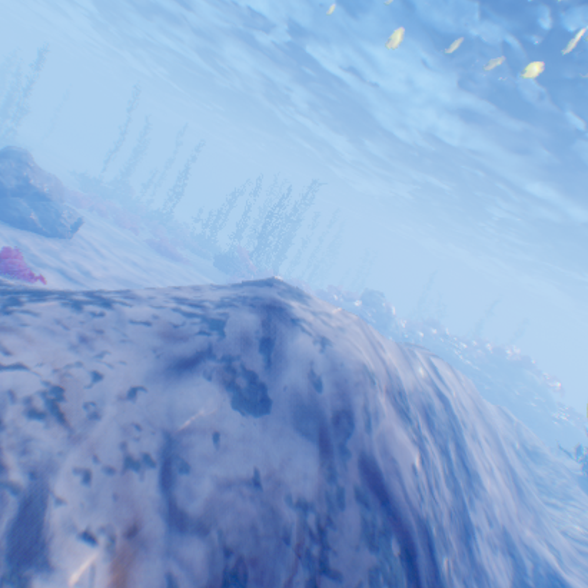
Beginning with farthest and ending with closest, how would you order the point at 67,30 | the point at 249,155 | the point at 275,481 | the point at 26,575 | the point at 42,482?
the point at 249,155, the point at 67,30, the point at 275,481, the point at 42,482, the point at 26,575

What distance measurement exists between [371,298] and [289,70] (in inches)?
556

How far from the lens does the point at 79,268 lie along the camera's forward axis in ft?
41.8

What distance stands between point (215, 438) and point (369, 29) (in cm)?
1795

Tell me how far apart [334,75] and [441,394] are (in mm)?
20219

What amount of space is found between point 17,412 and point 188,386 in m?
1.37

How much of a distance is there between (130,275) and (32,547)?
13.6 meters

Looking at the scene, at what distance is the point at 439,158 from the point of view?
28284mm

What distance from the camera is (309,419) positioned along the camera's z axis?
182 inches

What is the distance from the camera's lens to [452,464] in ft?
22.9

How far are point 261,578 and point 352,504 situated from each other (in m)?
1.13

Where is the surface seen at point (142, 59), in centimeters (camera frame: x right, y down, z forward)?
(-1491, -2311, 4104)

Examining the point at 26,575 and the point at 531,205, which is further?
the point at 531,205

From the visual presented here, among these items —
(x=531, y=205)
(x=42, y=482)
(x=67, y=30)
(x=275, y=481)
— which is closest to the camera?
(x=42, y=482)

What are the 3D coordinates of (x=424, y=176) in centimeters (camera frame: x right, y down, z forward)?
(949, -885, 3400)

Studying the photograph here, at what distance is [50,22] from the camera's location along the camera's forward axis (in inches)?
1769

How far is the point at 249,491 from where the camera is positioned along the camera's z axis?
386 cm

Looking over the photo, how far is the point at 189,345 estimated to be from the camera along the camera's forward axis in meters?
4.45

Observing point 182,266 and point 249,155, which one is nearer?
point 182,266

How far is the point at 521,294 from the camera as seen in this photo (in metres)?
69.0

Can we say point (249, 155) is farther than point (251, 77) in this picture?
Yes

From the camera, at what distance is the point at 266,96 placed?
109 feet

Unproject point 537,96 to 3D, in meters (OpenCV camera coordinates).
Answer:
(8.75, -7.24, 16.68)
